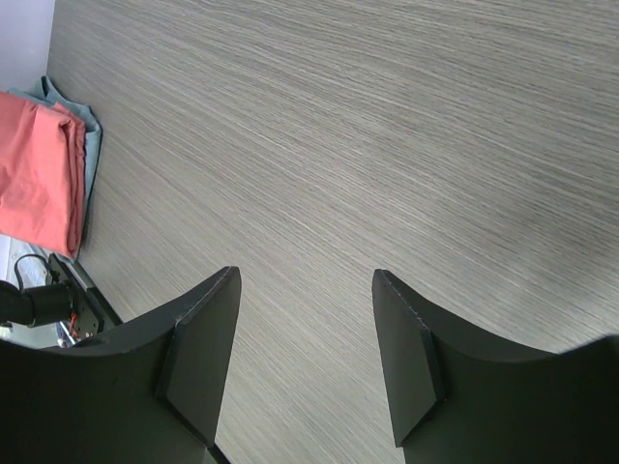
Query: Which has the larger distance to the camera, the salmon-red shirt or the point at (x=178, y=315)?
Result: the salmon-red shirt
